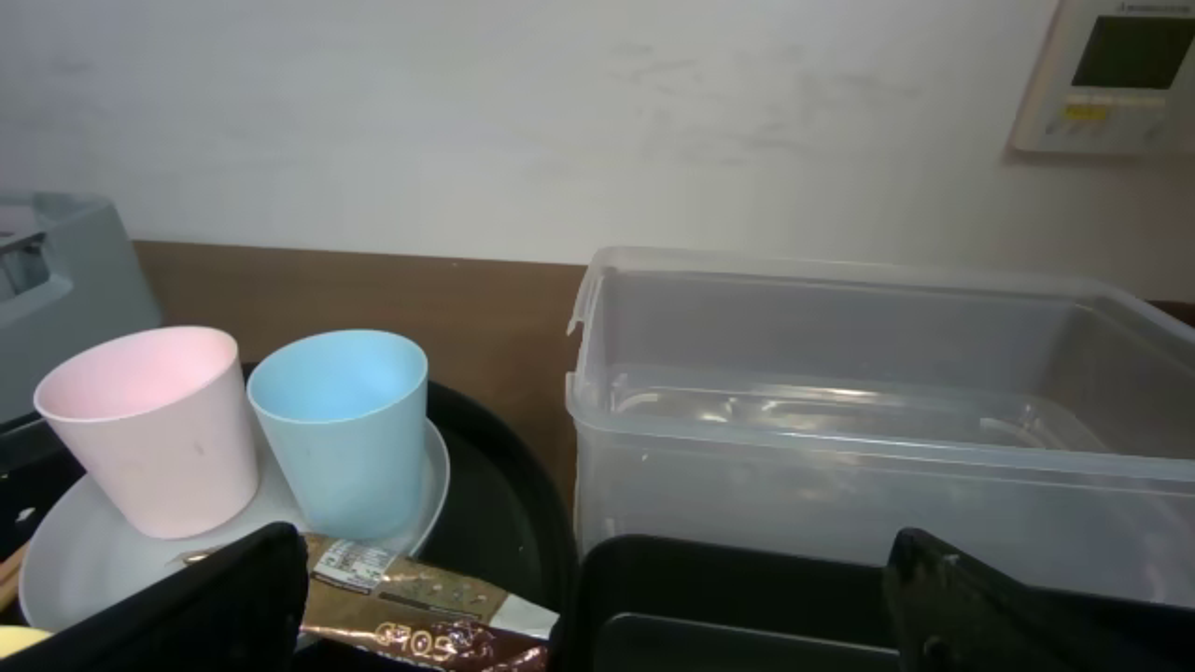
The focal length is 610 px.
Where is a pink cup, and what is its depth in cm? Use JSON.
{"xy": [168, 426], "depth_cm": 25.0}
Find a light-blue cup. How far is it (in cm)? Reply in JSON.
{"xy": [338, 389], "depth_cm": 30.6}
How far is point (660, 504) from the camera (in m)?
0.266
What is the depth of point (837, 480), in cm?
24.5
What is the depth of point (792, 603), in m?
0.262
